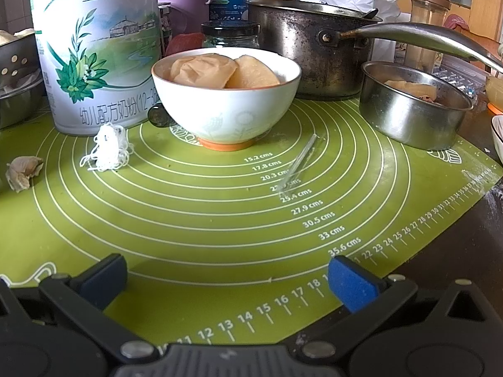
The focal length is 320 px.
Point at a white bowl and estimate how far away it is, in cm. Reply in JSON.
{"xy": [225, 120], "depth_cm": 21.0}
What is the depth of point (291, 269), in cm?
16.4
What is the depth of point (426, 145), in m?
0.265
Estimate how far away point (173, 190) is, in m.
0.212
